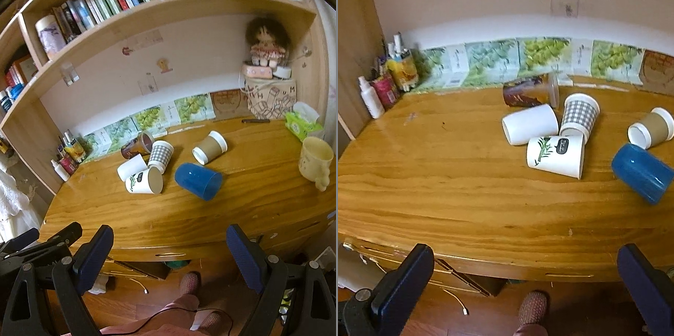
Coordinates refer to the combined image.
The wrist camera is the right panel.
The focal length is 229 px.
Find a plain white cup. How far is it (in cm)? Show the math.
Location: (530, 124)
Opposite edges: (504, 133), (555, 116)
Span in the image = √((555 - 504)² + (133 - 116)²) = 54 px
True span ≈ 9.7 cm
Depth = focal length · true span / span in the image = 229 · 9.7 / 54 = 41.1 cm
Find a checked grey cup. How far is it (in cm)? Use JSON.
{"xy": [579, 115], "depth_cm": 38.4}
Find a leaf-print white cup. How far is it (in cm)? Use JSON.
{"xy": [555, 155], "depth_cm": 33.7}
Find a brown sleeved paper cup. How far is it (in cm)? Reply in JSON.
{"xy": [652, 126], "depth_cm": 36.7}
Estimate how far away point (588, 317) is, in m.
0.83
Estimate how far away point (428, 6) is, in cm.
45.2
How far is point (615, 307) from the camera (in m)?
0.84
